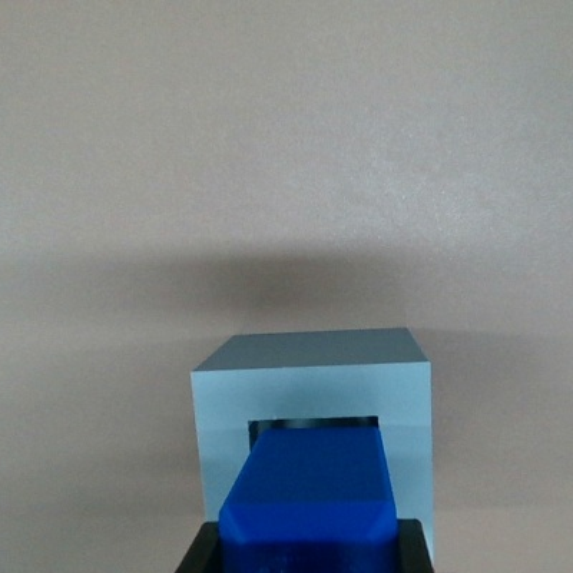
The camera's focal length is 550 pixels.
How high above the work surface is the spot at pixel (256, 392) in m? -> 0.078
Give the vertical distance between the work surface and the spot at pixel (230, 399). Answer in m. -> 0.078
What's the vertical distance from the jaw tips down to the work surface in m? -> 0.139
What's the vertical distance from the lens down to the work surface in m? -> 0.282
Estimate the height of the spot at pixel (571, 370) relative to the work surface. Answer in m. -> 0.000
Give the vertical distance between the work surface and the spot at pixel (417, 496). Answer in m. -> 0.077
